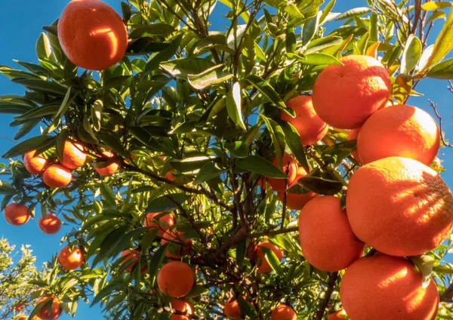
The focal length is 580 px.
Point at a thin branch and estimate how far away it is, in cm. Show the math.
Location: (272, 232)
Opposite edges: (247, 236), (298, 229)
Size in the image = sqrt((298 - 247)^2 + (236 - 229)^2) = 51 px
Physical size: about 6.5 cm
Depth = focal length * physical size / size in the image = 580 * 6.5 / 51 = 73.9 cm
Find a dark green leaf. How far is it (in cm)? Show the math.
Location: (260, 167)
Opposite edges: (238, 160), (287, 176)
Size in the image = sqrt((287 - 238)^2 + (176 - 160)^2) = 52 px
Physical size: about 5.9 cm
Depth = focal length * physical size / size in the image = 580 * 5.9 / 52 = 65.8 cm
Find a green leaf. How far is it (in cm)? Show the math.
Location: (186, 66)
Opposite edges: (161, 68), (215, 65)
Size in the image = sqrt((215 - 161)^2 + (68 - 65)^2) = 54 px
Physical size: about 5.9 cm
Depth = focal length * physical size / size in the image = 580 * 5.9 / 54 = 63.4 cm
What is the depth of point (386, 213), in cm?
53.6
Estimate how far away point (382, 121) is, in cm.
59.6
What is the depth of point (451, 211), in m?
0.547
